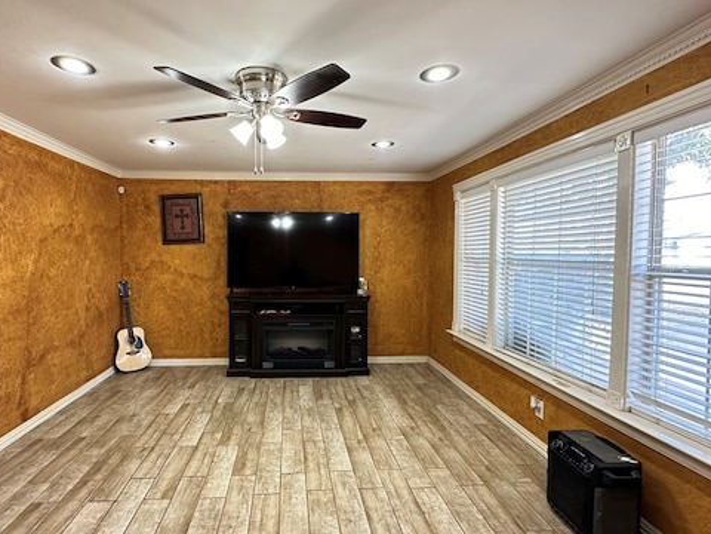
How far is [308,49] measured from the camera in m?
1.80

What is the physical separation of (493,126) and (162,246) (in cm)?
385

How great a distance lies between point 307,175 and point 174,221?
1.77 m

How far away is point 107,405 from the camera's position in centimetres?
328

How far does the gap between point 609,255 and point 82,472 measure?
11.5ft

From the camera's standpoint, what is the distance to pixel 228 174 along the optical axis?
14.9 feet

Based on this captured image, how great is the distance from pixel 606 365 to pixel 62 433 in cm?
385

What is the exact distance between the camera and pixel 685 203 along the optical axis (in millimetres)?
1956

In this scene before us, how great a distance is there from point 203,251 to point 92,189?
1.38 metres

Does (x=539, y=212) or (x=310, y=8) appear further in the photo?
(x=539, y=212)

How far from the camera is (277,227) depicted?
174 inches

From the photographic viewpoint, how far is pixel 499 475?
8.43ft

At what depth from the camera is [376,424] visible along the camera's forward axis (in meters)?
3.20

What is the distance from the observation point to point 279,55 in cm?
184

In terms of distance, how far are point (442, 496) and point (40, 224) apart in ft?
12.0

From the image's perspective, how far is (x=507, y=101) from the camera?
261 centimetres

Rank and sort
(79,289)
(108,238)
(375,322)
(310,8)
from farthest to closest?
(375,322) → (108,238) → (79,289) → (310,8)

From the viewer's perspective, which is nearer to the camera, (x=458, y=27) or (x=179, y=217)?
(x=458, y=27)

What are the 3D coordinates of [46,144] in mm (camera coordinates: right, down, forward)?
(-2690, -1065, 2969)

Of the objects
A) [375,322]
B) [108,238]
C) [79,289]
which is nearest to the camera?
[79,289]

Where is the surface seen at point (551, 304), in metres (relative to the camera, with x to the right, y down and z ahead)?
(1.37, 0.27, 2.88)

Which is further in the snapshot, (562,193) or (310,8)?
(562,193)

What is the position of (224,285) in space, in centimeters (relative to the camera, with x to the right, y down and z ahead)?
(-169, 24, 464)
